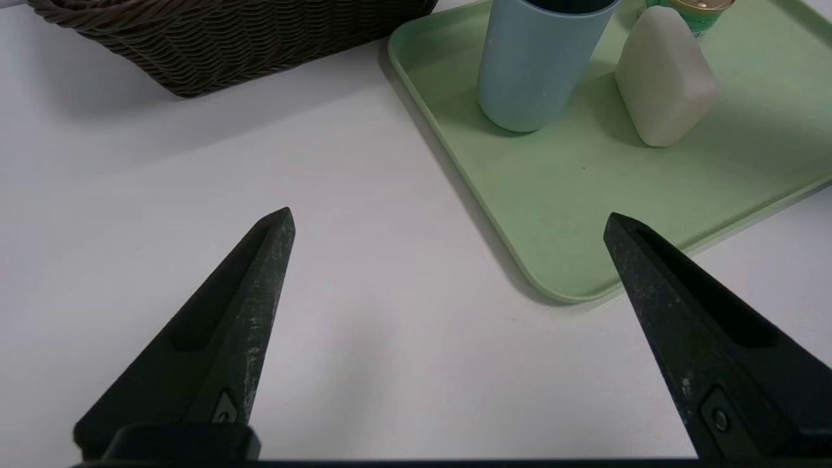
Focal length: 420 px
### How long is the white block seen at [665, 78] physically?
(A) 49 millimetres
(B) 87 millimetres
(B)

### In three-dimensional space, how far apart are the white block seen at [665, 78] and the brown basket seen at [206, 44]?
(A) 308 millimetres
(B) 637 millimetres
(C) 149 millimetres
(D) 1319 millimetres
(A)

